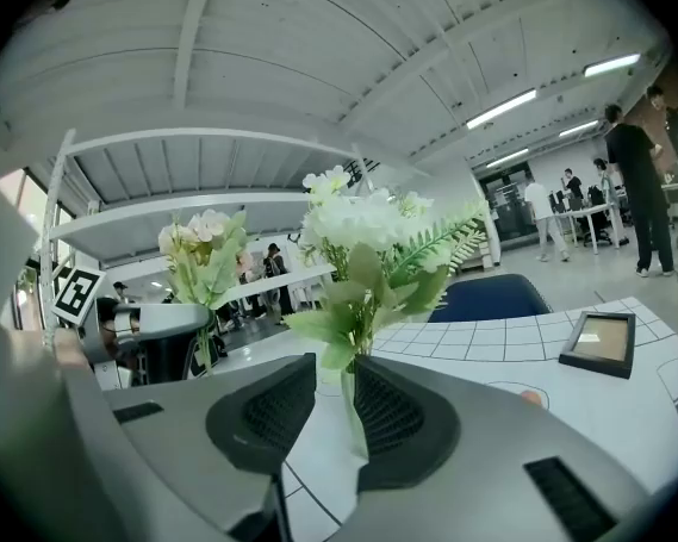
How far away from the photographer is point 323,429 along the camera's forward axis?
9.38 inches

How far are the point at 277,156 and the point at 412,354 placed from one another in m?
1.38

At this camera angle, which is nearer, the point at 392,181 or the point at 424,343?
the point at 424,343

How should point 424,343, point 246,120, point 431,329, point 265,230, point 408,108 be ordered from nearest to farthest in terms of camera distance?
point 424,343, point 431,329, point 265,230, point 246,120, point 408,108

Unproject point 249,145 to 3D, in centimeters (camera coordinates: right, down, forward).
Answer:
(-55.0, -77.5, 90.3)

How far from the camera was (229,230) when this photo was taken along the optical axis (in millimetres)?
232

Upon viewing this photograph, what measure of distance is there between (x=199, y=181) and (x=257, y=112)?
1217 millimetres

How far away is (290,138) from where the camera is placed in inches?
38.51

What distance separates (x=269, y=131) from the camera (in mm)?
1705

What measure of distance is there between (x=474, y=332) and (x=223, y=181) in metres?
1.66

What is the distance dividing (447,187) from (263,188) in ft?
14.41

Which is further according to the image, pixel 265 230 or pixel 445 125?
pixel 445 125

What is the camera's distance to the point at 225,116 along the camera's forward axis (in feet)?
4.43

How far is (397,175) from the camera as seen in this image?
433.3 cm

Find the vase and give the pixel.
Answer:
(348, 400)

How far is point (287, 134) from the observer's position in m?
1.79

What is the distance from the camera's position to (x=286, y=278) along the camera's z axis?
0.84 metres

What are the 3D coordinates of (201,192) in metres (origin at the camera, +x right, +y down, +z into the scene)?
(-1.071, -0.614, 1.128)
